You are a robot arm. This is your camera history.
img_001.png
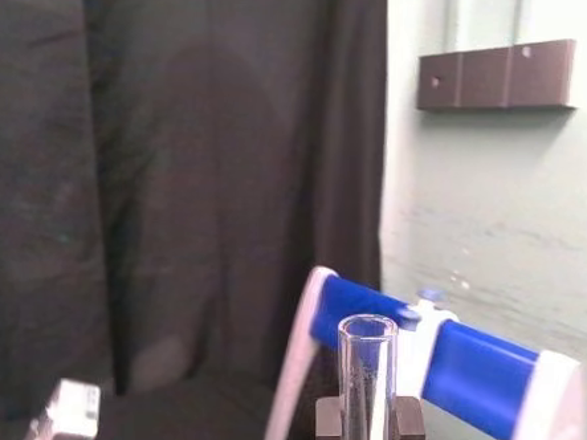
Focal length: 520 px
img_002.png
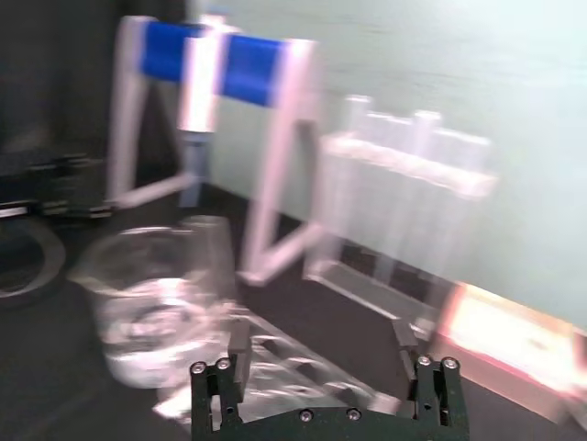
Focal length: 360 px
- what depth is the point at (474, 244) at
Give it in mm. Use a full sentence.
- Looking through the camera, the point at (474, 244) is about 767 mm away.
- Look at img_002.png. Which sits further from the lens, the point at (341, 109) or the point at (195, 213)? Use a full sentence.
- Between the point at (195, 213) and the point at (341, 109), the object deeper in the scene is the point at (341, 109).
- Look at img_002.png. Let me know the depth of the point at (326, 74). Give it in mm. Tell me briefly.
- The depth of the point at (326, 74) is 795 mm.
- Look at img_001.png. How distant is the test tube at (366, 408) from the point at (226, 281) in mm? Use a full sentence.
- The 3D distance between the point at (226, 281) and the test tube at (366, 408) comes to 762 mm.
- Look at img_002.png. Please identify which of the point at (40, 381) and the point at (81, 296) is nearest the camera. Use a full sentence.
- Weighing the point at (40, 381) against the point at (81, 296) for camera distance, the nearer is the point at (40, 381).
